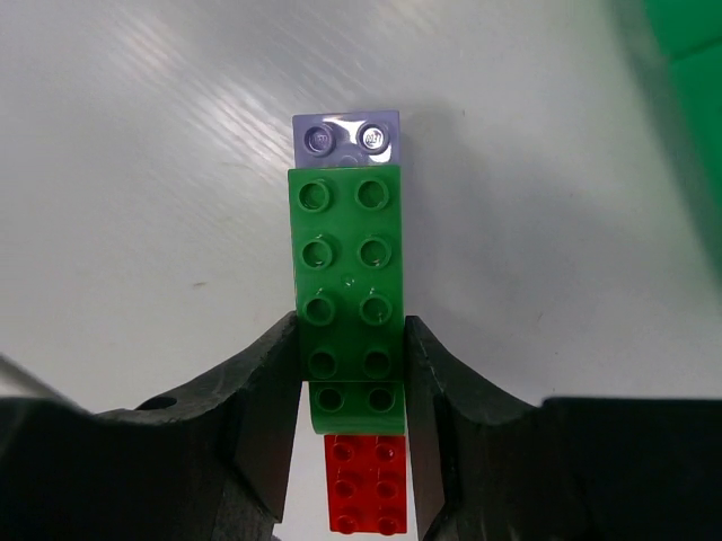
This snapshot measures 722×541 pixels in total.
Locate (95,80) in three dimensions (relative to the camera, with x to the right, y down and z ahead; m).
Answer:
(-0.108, -0.074, 0.172)

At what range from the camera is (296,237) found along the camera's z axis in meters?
0.126

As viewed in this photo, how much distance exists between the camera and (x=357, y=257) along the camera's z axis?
0.418 feet

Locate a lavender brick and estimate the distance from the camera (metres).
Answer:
(348,138), 0.126 metres

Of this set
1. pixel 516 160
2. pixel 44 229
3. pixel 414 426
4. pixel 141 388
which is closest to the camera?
pixel 414 426

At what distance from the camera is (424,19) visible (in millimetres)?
150

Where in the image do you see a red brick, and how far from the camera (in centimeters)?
(364, 485), 15.6 centimeters

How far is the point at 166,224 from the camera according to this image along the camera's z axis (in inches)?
7.46

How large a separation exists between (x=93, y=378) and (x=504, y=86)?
0.234 m

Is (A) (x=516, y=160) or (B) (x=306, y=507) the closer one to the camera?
(A) (x=516, y=160)

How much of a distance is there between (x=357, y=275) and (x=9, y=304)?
0.638 ft

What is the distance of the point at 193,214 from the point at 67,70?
0.072 metres

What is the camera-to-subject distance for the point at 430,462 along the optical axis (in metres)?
0.073

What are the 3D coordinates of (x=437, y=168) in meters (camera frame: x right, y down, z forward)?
(0.025, -0.038, 0.167)

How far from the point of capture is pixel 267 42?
159 millimetres

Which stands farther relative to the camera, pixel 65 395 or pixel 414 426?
pixel 65 395

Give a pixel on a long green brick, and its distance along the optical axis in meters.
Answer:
(344, 293), 0.130 meters

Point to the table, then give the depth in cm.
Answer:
(135, 169), 18.3 cm

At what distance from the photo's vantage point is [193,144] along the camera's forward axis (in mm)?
176

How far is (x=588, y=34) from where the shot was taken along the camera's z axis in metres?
0.145

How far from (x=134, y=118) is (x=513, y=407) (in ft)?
0.579
